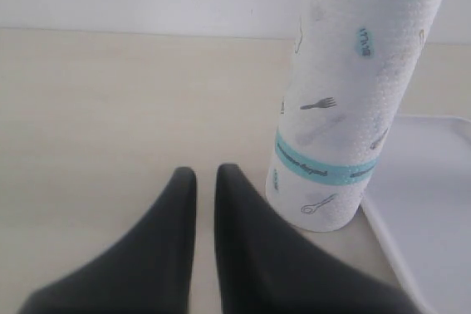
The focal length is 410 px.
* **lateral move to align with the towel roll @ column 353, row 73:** 91 millimetres to the right
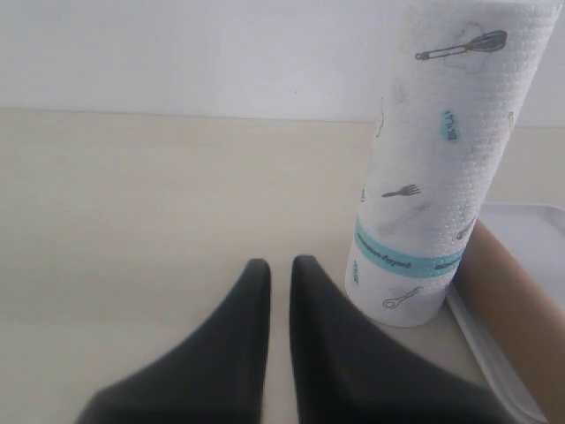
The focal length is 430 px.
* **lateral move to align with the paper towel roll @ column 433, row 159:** 89 millimetres to the right
